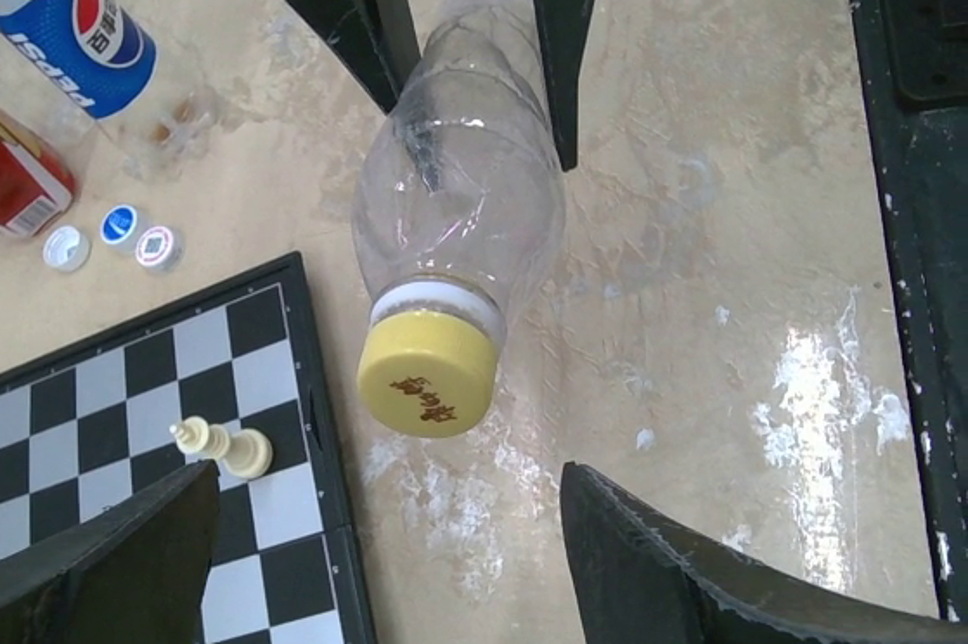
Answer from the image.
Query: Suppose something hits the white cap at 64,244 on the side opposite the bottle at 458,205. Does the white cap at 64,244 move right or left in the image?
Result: Right.
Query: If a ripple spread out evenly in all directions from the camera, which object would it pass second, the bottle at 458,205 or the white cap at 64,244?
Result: The white cap.
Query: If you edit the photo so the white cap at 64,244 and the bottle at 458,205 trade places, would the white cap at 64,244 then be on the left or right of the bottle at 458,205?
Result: Right.
